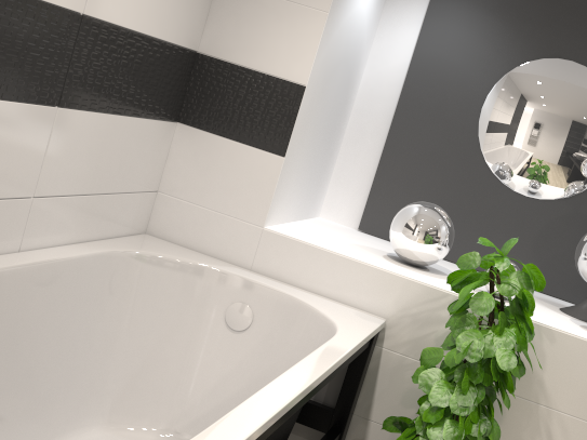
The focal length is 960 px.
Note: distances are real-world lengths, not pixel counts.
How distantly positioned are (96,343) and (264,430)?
138cm

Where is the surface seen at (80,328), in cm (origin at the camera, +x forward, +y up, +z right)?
(323, -36, -70)

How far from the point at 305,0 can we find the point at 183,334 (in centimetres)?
131

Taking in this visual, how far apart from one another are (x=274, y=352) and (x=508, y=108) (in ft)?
5.13

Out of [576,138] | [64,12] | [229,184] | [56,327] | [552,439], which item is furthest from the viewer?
[576,138]

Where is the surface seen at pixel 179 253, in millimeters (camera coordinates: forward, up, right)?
(3598, -125, -420)

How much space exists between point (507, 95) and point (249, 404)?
96.0 inches

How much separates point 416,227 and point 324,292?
450mm

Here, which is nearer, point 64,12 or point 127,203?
point 64,12

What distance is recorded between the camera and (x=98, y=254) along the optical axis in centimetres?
325

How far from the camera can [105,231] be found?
345 centimetres

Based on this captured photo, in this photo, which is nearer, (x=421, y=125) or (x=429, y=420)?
(x=429, y=420)

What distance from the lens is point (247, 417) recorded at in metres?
2.09

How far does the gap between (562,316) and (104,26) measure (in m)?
2.04

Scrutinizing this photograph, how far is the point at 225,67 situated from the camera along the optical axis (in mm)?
3673

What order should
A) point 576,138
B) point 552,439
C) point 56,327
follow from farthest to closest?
point 576,138, point 552,439, point 56,327

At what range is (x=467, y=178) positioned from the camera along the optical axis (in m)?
4.25

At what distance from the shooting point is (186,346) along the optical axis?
3548 millimetres

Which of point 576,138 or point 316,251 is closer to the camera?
point 316,251

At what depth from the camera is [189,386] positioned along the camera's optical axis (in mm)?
3549

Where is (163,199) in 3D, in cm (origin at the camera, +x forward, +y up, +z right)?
(377, 8, -50)

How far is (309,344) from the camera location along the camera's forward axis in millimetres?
3336

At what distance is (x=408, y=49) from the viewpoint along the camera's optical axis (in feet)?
14.2
